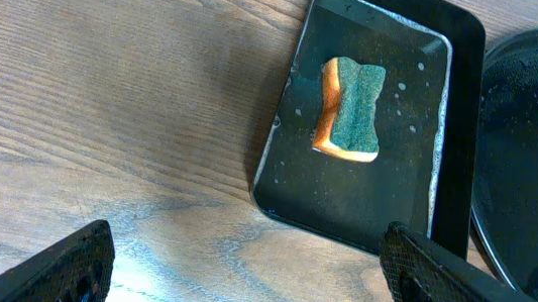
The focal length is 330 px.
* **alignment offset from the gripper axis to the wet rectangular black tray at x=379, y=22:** right by 5.7 in; up by 0.5 in
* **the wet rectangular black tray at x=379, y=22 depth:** 14.1 in
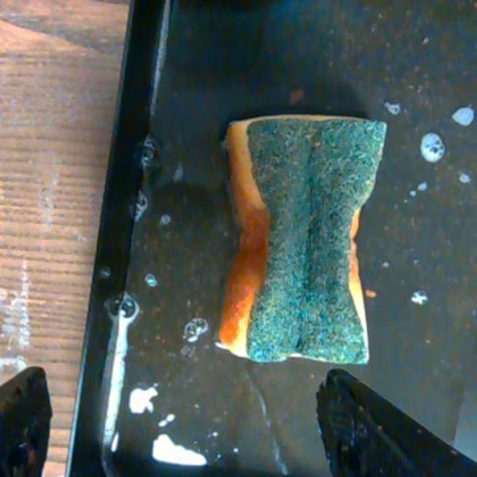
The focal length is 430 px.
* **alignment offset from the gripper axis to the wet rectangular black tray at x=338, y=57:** right by 2.4 in; up by 2.4 in
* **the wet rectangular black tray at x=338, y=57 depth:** 6.8 in
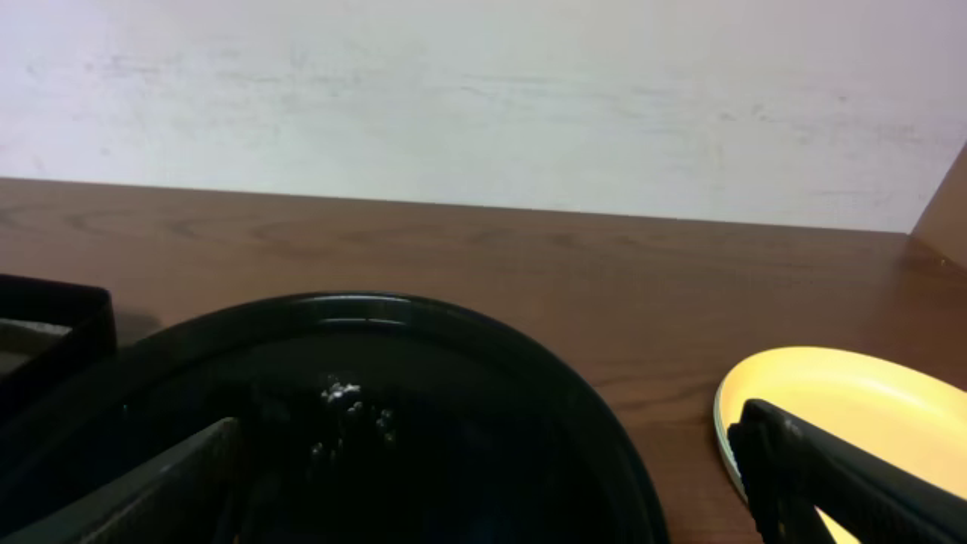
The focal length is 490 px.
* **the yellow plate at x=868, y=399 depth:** 13.4 in
